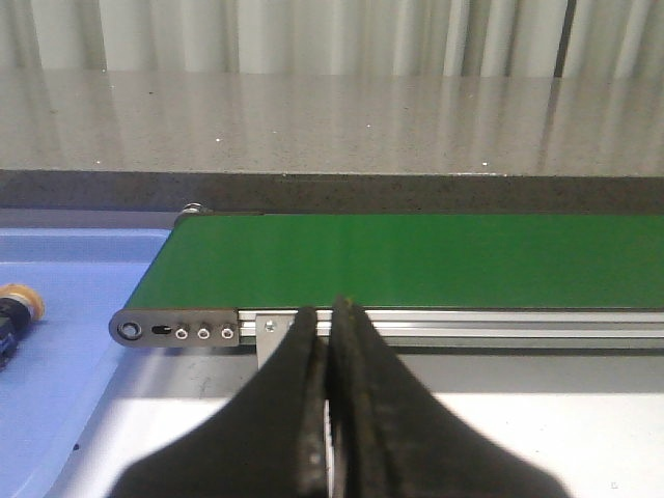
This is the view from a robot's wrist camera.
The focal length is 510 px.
depth of the button @ (16, 314)
Measure in mm. Reply in plain English.
Estimated at 395 millimeters.
depth of the blue tray @ (73, 301)
Measure in mm. Reply in plain English.
Estimated at 457 millimeters.
depth of the point at (129, 65)
Measure in mm. Reply in plain English.
Estimated at 1075 millimeters.
depth of the point at (512, 161)
Measure in mm. Reply in plain English.
Estimated at 541 millimeters.
depth of the point at (12, 308)
Measure in mm. Reply in plain English.
Estimated at 394 millimeters.
depth of the point at (311, 413)
Measure in mm. Reply in plain English.
Estimated at 80 millimeters.
Looking at this photo, what's the depth of the point at (259, 473) in mm? Reply in plain English.
Roughly 58 millimeters from the viewpoint.
Camera distance of the point at (388, 454) in mm? Reply in plain English.
That's 64 millimeters.
